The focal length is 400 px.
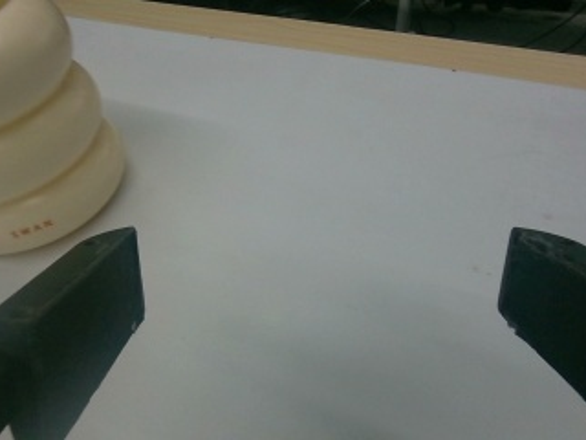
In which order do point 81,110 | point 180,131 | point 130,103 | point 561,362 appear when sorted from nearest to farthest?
point 561,362 < point 81,110 < point 180,131 < point 130,103

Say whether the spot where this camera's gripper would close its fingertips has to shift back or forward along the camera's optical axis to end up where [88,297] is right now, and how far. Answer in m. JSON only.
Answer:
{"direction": "back", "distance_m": 0.042}

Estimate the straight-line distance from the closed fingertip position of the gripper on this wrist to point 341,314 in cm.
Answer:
6.8

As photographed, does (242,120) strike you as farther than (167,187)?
Yes

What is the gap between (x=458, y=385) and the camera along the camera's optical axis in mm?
149

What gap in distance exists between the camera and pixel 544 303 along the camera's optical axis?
81 millimetres

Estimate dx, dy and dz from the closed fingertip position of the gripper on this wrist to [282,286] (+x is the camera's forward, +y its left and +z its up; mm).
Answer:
(67, 11, -24)

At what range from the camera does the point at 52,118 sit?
16.3cm

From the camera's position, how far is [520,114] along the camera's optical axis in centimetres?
24.8

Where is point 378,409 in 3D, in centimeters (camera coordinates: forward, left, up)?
(14.4, -3.1, -6.9)

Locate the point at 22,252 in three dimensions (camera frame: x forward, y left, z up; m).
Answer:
(0.199, 0.138, -0.016)

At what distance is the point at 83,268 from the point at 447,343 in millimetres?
139

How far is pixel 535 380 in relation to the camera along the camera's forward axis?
14.9cm

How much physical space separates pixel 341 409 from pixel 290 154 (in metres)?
0.143

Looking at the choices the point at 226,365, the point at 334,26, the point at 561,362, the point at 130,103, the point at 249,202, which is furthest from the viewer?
the point at 334,26

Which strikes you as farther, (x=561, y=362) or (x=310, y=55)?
(x=310, y=55)

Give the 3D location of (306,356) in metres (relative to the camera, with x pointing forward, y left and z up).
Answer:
(0.158, -0.005, -0.054)

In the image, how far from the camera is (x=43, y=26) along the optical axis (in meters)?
0.153

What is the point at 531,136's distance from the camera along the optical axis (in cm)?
23.4

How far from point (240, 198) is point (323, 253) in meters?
0.057

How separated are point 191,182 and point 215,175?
0.014 metres

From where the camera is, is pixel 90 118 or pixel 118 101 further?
pixel 118 101

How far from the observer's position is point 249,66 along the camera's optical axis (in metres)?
0.308

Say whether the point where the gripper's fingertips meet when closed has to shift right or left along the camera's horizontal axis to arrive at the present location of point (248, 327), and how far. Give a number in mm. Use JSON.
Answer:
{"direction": "left", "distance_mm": 25}

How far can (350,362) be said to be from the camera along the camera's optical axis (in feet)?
0.512

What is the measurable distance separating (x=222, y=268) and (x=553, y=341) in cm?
13.7
